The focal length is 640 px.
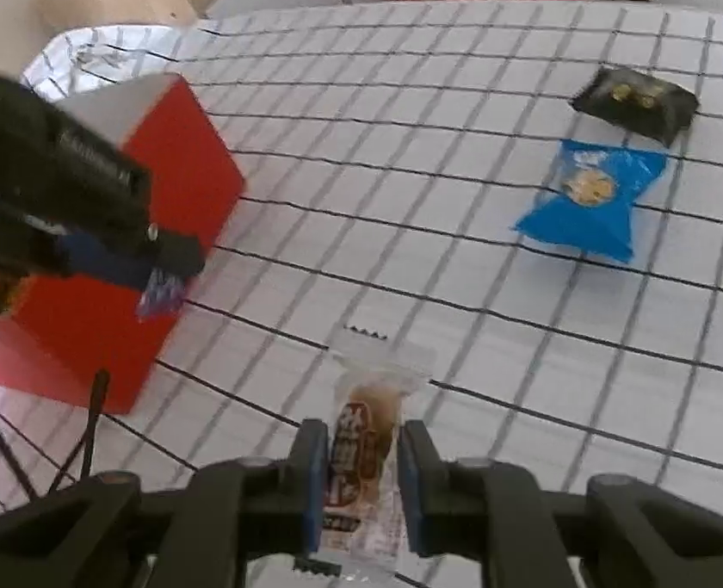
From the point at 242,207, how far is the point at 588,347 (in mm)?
275

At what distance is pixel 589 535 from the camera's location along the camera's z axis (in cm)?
8.3

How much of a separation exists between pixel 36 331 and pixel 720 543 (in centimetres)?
32.6

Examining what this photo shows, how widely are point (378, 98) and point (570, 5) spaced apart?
0.192 m

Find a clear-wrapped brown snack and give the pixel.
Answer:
(366,465)

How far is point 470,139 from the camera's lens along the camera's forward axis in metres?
0.424

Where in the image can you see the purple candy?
(161, 294)

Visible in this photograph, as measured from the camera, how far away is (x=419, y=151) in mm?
434

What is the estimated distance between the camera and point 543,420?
0.282 m

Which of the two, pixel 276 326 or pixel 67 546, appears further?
pixel 276 326

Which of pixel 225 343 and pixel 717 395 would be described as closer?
pixel 717 395

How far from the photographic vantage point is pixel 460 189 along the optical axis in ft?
1.300

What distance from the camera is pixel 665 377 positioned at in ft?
0.894

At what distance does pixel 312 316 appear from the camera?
37.2 centimetres

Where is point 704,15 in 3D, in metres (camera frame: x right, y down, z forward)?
(0.278, -0.224, 0.430)

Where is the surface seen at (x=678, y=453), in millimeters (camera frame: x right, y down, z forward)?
(137, 69, 247)

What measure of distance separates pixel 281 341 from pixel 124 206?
184 mm

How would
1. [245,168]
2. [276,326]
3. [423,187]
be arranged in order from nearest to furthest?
[276,326] < [423,187] < [245,168]

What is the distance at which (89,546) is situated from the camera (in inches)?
2.68
